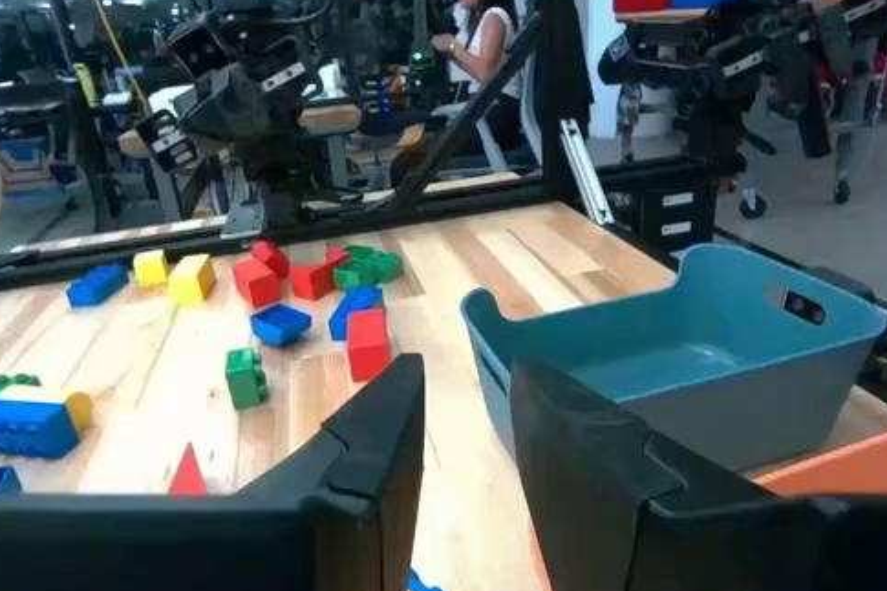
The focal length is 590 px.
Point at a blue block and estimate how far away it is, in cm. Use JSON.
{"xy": [19, 429], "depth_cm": 34.6}
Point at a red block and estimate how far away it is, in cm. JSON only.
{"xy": [368, 346], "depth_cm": 38.6}
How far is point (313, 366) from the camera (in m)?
0.404
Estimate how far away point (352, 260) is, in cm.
50.9
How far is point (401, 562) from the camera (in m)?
0.065
